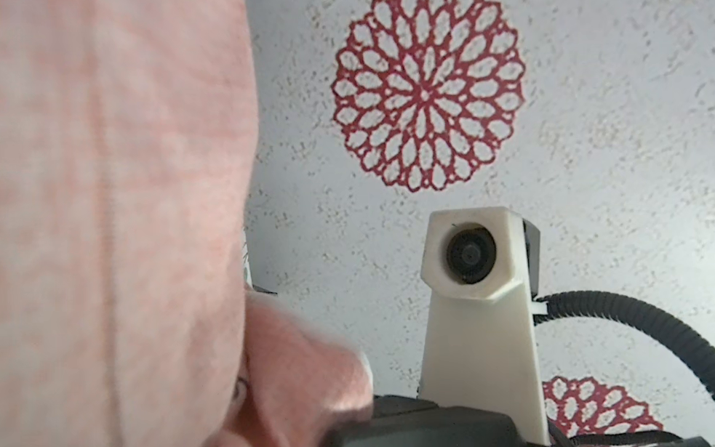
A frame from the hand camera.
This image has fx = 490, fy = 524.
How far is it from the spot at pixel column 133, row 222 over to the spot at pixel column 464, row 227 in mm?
138 millimetres
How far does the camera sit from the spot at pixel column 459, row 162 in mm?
481 millimetres
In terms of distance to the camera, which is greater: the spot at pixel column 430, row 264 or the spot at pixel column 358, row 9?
the spot at pixel column 358, row 9
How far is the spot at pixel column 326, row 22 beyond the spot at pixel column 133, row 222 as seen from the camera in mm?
403 millimetres
